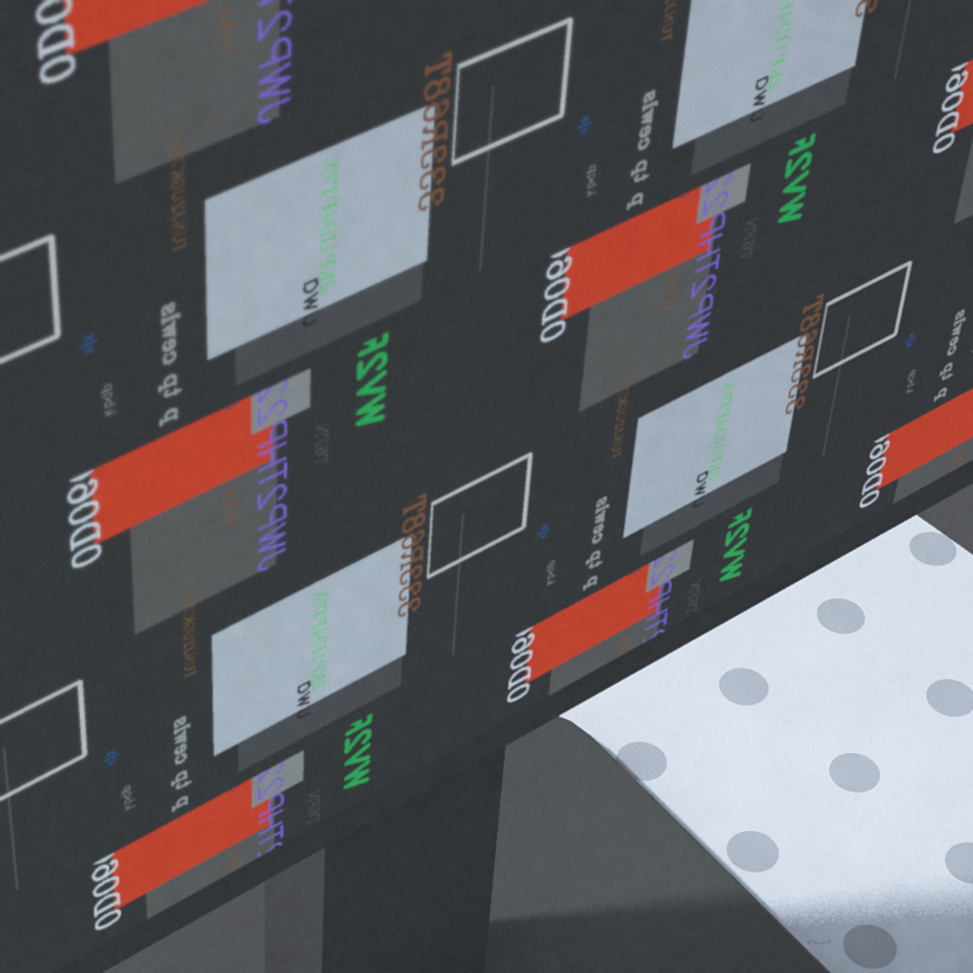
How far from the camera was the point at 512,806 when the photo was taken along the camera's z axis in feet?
2.743

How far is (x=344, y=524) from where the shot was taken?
0.601m

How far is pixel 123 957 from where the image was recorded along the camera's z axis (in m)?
0.648

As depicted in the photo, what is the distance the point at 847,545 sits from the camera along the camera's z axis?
0.750 metres

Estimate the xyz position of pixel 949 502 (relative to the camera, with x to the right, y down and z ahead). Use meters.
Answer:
(0.303, 0.011, 1.899)

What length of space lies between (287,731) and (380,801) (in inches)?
2.04

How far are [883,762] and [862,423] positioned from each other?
7.26 inches

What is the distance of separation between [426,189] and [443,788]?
0.207 m

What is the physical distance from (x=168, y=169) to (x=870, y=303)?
9.08 inches

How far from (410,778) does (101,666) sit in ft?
0.403

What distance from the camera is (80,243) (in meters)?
0.501

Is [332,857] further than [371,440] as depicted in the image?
Yes

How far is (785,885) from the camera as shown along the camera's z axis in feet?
2.735

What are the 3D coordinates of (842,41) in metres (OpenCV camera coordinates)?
(0.075, -0.094, 0.610)

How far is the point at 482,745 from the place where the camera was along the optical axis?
2.271 ft

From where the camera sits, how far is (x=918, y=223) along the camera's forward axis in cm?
67.4

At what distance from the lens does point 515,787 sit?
0.841 m

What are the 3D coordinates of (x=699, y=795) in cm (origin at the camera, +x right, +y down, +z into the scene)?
(6.3, 9.1, 85.6)

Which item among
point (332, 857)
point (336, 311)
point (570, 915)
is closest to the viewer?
point (336, 311)

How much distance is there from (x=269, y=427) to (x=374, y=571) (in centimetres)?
6.3

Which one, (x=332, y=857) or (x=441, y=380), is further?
(x=332, y=857)

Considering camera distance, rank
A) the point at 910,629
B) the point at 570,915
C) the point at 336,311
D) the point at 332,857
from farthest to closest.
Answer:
the point at 910,629
the point at 570,915
the point at 332,857
the point at 336,311
